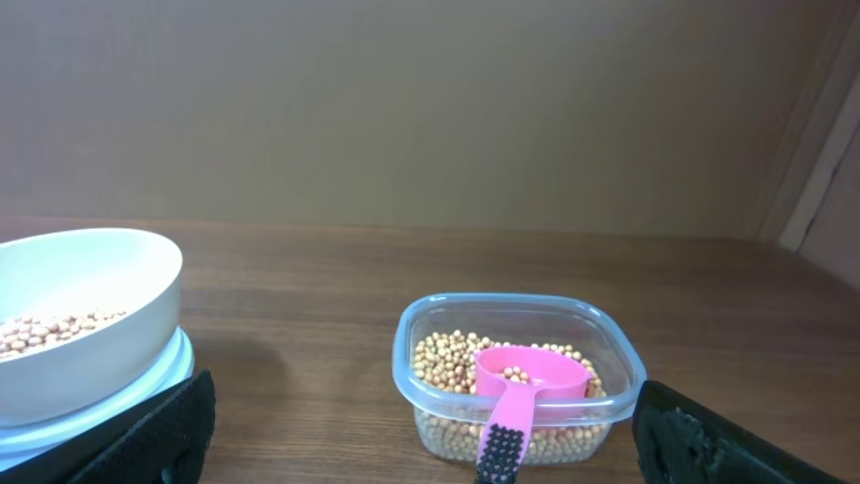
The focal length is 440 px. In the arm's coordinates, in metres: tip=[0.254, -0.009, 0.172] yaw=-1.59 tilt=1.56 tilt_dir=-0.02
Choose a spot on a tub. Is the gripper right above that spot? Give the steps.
Tub: at (409, 356)
Going straight down, the gripper lands: below the image
Offset right in the image: about -0.006 m
Offset up in the image: about 0.154 m
Image right, in the arm's axes = (cos(yaw), sin(yaw)) = (cos(-1.59), sin(-1.59)) = (-0.019, -1.000)
Image up, in the arm's axes = (-sin(yaw), cos(yaw)) = (1.000, -0.019)
Move = offset right * image right + offset up * image up = -0.006 * (-0.019, -1.000) + 0.154 * (1.000, -0.019) = (0.154, 0.003) m
New position = tip + move = (0.254, -0.009) + (0.154, 0.003) = (0.408, -0.006) m
Length of the move = sqrt(0.154^2 + 0.003^2) = 0.154 m
Lined up (within 0.02 m)? 0.154 >= 0.02, so no
